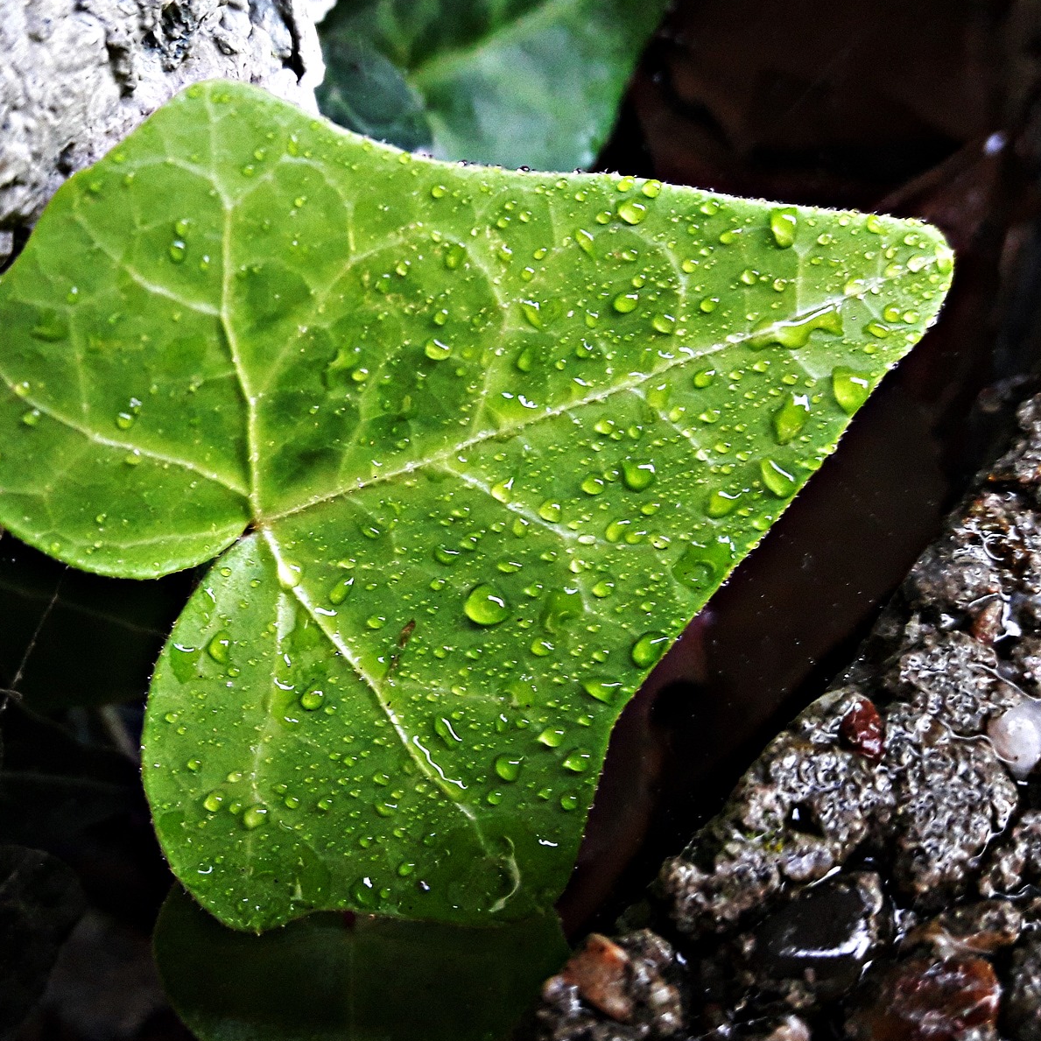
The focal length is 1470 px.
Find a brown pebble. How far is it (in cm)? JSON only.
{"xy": [921, 1016], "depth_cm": 8.0}
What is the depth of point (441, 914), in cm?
9.3
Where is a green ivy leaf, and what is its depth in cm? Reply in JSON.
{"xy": [403, 469], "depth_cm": 9.1}
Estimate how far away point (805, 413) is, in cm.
8.8
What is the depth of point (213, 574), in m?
0.092
